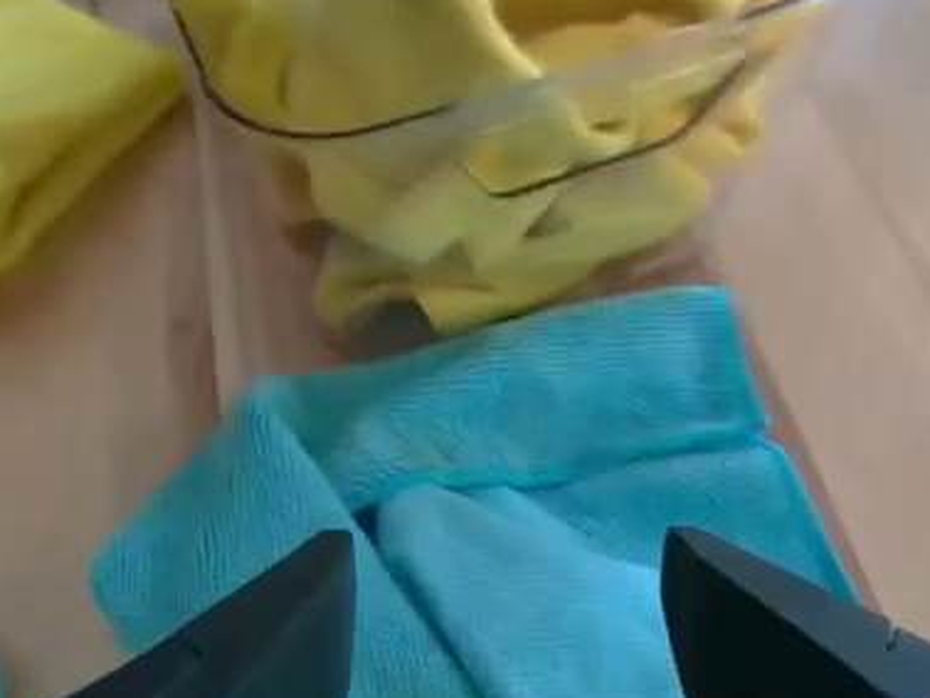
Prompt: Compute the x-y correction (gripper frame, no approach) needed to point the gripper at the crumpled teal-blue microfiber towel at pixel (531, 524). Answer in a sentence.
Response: The gripper should go 1.1 cm to the right and 3.9 cm down.

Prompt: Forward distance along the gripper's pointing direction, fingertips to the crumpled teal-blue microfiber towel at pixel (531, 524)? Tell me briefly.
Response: Something like 8.6 cm.

